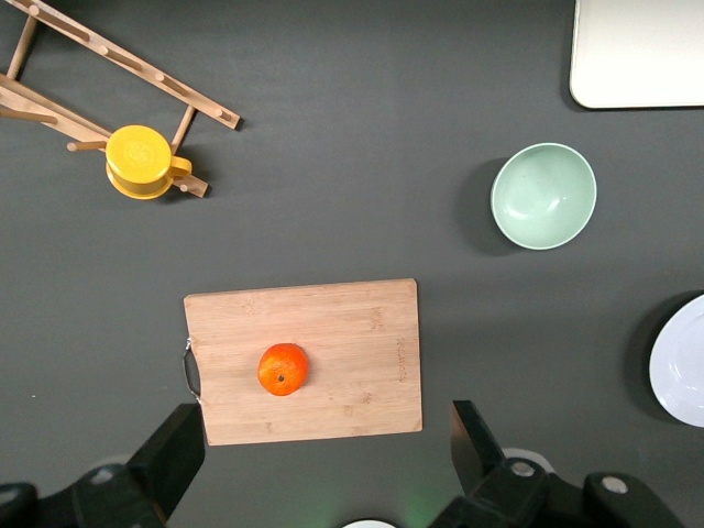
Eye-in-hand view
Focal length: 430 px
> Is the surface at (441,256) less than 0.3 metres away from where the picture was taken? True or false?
false
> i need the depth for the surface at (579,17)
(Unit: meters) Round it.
It's about 0.55 metres away.
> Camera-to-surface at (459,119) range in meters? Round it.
Around 0.57 metres.
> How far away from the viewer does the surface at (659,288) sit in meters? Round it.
Somewhere near 0.63 metres.
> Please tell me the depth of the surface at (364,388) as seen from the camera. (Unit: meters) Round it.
Estimated at 0.64 metres.
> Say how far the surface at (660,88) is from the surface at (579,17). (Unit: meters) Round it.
Close to 0.15 metres.
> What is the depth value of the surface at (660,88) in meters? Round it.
I'd say 0.56 metres.
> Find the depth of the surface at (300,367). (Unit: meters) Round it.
It's 0.58 metres away.
